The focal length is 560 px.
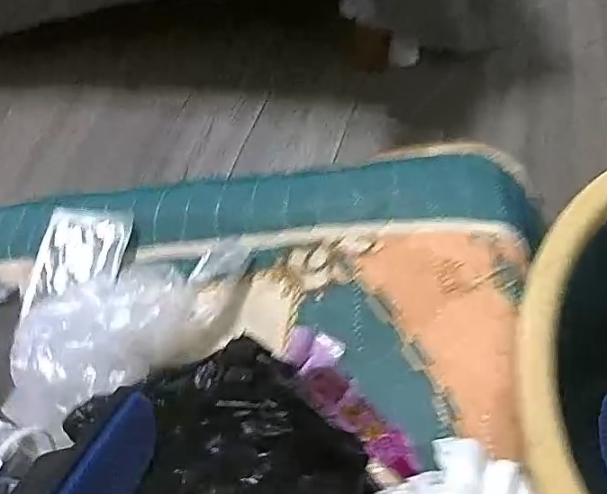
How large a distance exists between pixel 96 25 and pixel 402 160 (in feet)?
2.769

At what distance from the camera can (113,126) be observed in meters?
0.750

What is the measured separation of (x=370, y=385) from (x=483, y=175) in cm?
13.3

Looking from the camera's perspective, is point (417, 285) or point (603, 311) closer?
point (417, 285)

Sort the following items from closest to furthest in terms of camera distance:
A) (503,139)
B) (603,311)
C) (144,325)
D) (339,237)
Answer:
(144,325)
(339,237)
(603,311)
(503,139)

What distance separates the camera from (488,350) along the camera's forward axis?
0.234m

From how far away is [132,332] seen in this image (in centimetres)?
25.1

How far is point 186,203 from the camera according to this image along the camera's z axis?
313mm

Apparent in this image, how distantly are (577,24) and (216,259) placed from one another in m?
0.701

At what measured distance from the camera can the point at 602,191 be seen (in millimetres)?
237

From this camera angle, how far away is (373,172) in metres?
0.298

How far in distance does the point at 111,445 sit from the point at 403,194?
0.223 m

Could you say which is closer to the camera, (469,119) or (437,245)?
(437,245)

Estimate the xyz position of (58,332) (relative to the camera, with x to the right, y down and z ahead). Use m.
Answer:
(-0.117, 0.040, 0.242)

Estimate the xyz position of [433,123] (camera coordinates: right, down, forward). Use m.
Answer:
(0.153, -0.147, 0.637)

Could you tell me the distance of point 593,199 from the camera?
0.771 ft

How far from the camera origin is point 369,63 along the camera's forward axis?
0.701 meters
